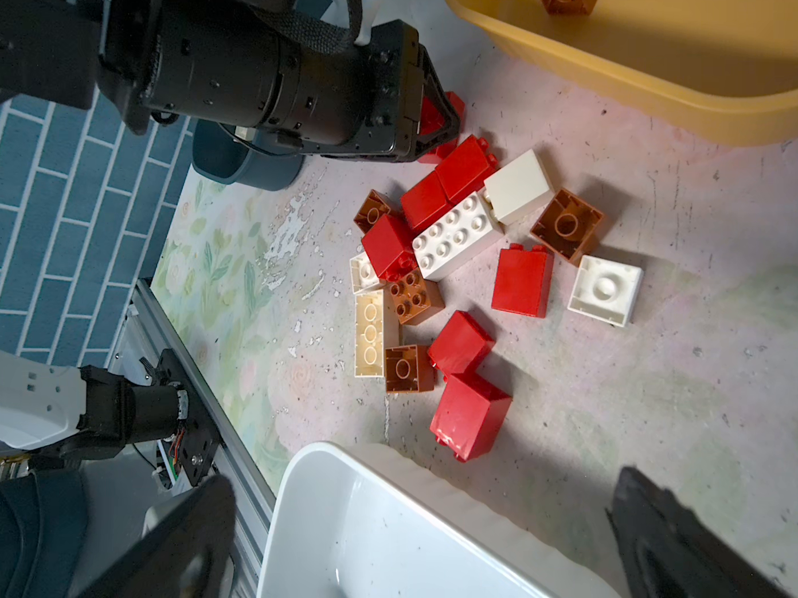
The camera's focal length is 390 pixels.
Q: Versus the red lego near (524, 274), is the yellow tub near (757, 14) further right or further left in the image?
A: right B: left
A: A
Q: Is the red lego near (524, 274) less broad than 5 cm?
A: Yes B: No
A: A
Q: Vertically in the image, from the yellow tub near (757, 14) to the red lego near (524, 274): up or down?
A: down B: up
A: A
